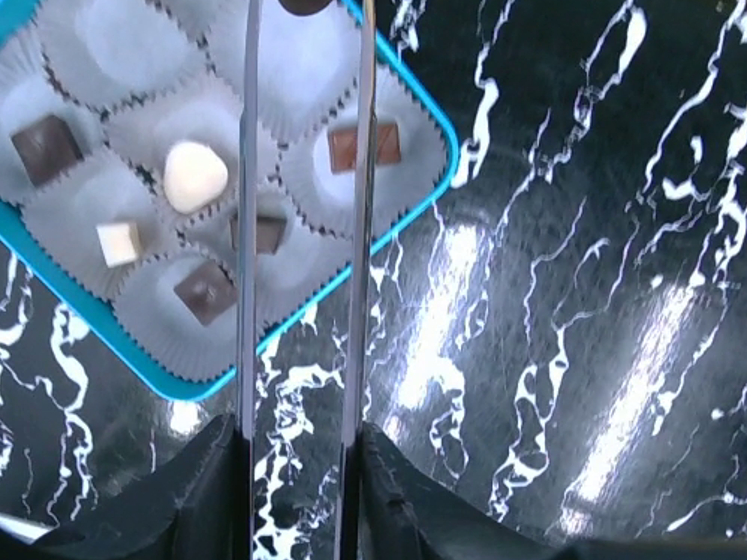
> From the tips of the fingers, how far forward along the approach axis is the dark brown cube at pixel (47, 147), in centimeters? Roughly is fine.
18 centimeters
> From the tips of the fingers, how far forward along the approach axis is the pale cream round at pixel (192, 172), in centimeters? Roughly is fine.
17 centimeters
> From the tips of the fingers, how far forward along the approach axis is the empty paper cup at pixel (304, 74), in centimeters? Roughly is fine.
19 centimeters
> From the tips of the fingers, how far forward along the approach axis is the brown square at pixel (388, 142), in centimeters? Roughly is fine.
18 centimeters
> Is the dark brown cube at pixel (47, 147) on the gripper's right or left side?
left
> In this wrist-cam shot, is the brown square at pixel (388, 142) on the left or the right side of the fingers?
right
